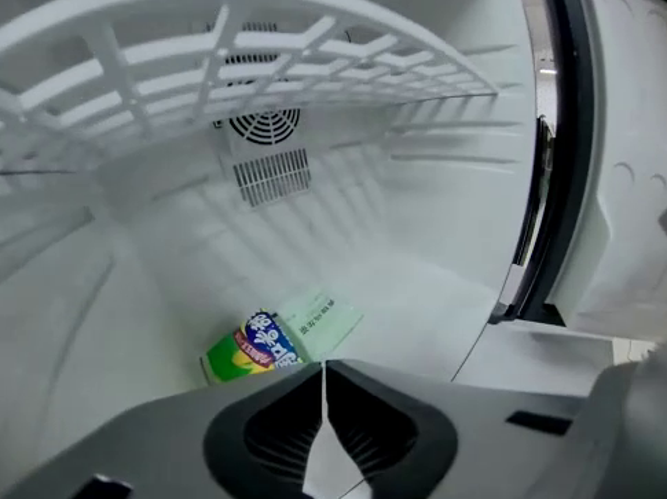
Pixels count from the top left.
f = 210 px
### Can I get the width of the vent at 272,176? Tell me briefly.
Roughly 4.3 centimeters.

